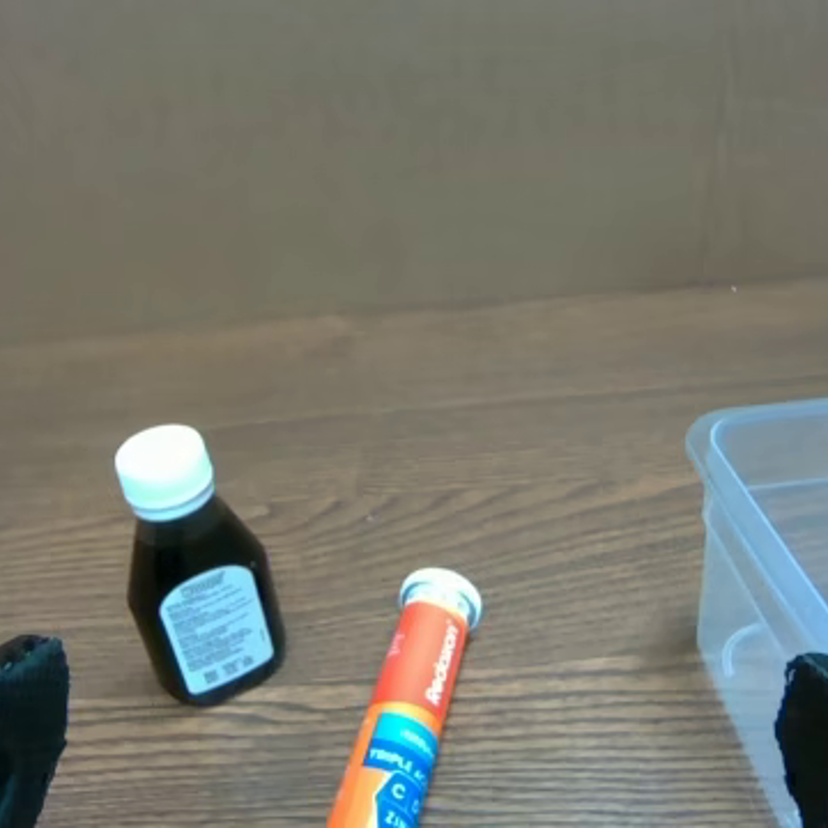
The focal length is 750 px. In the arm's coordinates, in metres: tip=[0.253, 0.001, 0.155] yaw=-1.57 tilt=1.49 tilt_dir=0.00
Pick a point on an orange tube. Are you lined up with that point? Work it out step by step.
Orange tube: pixel (396, 750)
Going straight down, the gripper lands: below the image
Error right in the image ≈ -0.017 m
Error up in the image ≈ 0.086 m
Image right, in the arm's axes = (cos(yaw), sin(yaw)) = (cos(-1.57), sin(-1.57)) = (0.001, -1.000)
Image up, in the arm's axes = (-sin(yaw), cos(yaw)) = (1.000, 0.001)
Move = error right × image right + error up × image up = -0.017 × (0.001, -1.000) + 0.086 × (1.000, 0.001) = (0.086, 0.017) m
New position = tip + move = (0.253, 0.001) + (0.086, 0.017) = (0.339, 0.018) m
Length of the move = √(0.086² + 0.017²) = 0.088 m
Lined up (within 0.02 m)? 0.088 ≥ 0.02, so no
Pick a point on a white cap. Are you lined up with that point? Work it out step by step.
White cap: pixel (166, 470)
Going straight down, the gripper lands: below the image
Error right in the image ≈ -0.090 m
Error up in the image ≈ 0.142 m
Image right, in the arm's axes = (cos(yaw), sin(yaw)) = (cos(-1.57), sin(-1.57)) = (0.001, -1.000)
Image up, in the arm's axes = (-sin(yaw), cos(yaw)) = (1.000, 0.001)
Move = error right × image right + error up × image up = -0.090 × (0.001, -1.000) + 0.142 × (1.000, 0.001) = (0.142, 0.090) m
New position = tip + move = (0.253, 0.001) + (0.142, 0.090) = (0.395, 0.091) m
Length of the move = √(0.142² + 0.090²) = 0.168 m
Lined up (within 0.02 m)? 0.168 ≥ 0.02, so no
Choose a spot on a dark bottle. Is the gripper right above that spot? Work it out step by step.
Dark bottle: pixel (201, 587)
Going straight down, the gripper lands: below the image
Error right in the image ≈ -0.086 m
Error up in the image ≈ 0.133 m
Image right, in the arm's axes = (cos(yaw), sin(yaw)) = (cos(-1.57), sin(-1.57)) = (0.001, -1.000)
Image up, in the arm's axes = (-sin(yaw), cos(yaw)) = (1.000, 0.001)
Move = error right × image right + error up × image up = -0.086 × (0.001, -1.000) + 0.133 × (1.000, 0.001) = (0.133, 0.086) m
New position = tip + move = (0.253, 0.001) + (0.133, 0.086) = (0.386, 0.087) m
Length of the move = √(0.133² + 0.086²) = 0.158 m
Lined up (within 0.02 m)? 0.158 ≥ 0.02, so no
